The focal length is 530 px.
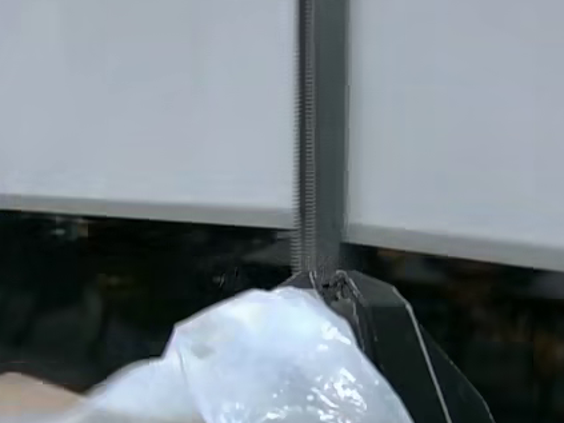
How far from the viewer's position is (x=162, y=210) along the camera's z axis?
27.55 inches

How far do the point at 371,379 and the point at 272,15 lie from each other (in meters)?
0.579

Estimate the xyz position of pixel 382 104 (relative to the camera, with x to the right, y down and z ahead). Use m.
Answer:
(0.107, -0.114, 0.571)

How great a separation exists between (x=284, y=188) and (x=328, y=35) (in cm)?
17.8

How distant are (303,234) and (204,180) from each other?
15.1 cm

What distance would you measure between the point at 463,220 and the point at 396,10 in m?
0.228

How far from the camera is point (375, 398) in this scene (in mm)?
59

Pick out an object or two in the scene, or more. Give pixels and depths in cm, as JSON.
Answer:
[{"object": "bag", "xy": [303, 408], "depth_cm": 6.0}]

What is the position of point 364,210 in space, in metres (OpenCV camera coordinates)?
(0.094, -0.001, 0.602)

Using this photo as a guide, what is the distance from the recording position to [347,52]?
0.577 m

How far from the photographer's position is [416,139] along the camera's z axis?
1.843 ft

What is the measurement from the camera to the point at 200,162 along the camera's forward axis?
2.185 ft

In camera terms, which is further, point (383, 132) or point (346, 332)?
point (383, 132)

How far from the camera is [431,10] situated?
53.1 cm

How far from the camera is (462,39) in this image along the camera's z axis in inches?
20.62

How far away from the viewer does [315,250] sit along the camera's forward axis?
0.604 m
